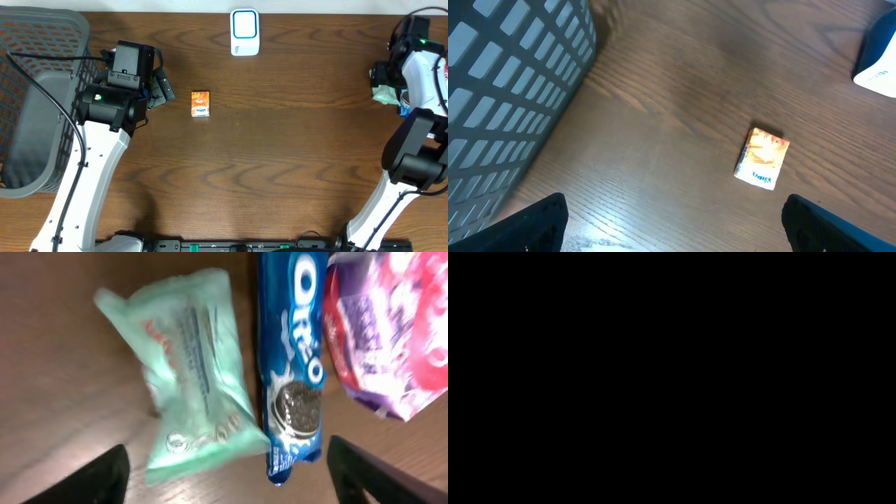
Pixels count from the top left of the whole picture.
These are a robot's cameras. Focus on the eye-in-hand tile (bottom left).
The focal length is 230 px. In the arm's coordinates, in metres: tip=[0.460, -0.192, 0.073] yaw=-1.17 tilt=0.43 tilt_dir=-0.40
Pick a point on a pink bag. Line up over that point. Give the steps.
Pink bag: pixel (392, 329)
Where the gripper would land: (198, 424)
Offset right in the picture ≈ 0.120 m
Offset up in the picture ≈ 0.059 m
Picture right, in the arm's axes = (cos(yaw), sin(yaw)) = (cos(-1.17), sin(-1.17)) = (0.390, -0.921)
Picture up, in the arm's axes = (-sin(yaw), cos(yaw)) = (0.921, 0.390)
Move = offset right × picture right + offset up × picture up = 0.120 × (0.390, -0.921) + 0.059 × (0.921, 0.390) = (0.101, -0.088) m
Target = tip + move = (0.460, -0.192) + (0.101, -0.088) = (0.561, -0.280) m
Distance to move = √(0.101² + (-0.088)²) = 0.134 m
Lined up before the move (within 0.02 m)? 0.134 ≥ 0.02, so no
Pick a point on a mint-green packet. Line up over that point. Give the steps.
Mint-green packet: pixel (189, 378)
Where the gripper would land: (198, 424)
Offset right in the picture ≈ -0.005 m
Offset up in the picture ≈ 0.029 m
Picture right, in the arm's axes = (cos(yaw), sin(yaw)) = (cos(-1.17), sin(-1.17)) = (0.390, -0.921)
Picture up, in the arm's axes = (-sin(yaw), cos(yaw)) = (0.921, 0.390)
Move = offset right × picture right + offset up × picture up = -0.005 × (0.390, -0.921) + 0.029 × (0.921, 0.390) = (0.025, 0.016) m
Target = tip + move = (0.460, -0.192) + (0.025, 0.016) = (0.485, -0.176) m
Distance to move = √(0.025² + 0.016²) = 0.030 m
Lined up before the move (within 0.02 m)? 0.030 ≥ 0.02, so no
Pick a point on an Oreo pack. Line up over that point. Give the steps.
Oreo pack: pixel (294, 357)
Where the gripper would land: (198, 424)
Offset right in the picture ≈ 0.062 m
Offset up in the picture ≈ 0.041 m
Picture right, in the arm's axes = (cos(yaw), sin(yaw)) = (cos(-1.17), sin(-1.17)) = (0.390, -0.921)
Picture up, in the arm's axes = (-sin(yaw), cos(yaw)) = (0.921, 0.390)
Move = offset right × picture right + offset up × picture up = 0.062 × (0.390, -0.921) + 0.041 × (0.921, 0.390) = (0.062, -0.041) m
Target = tip + move = (0.460, -0.192) + (0.062, -0.041) = (0.522, -0.233) m
Distance to move = √(0.062² + (-0.041)²) = 0.074 m
Lined up before the move (within 0.02 m)? 0.074 ≥ 0.02, so no
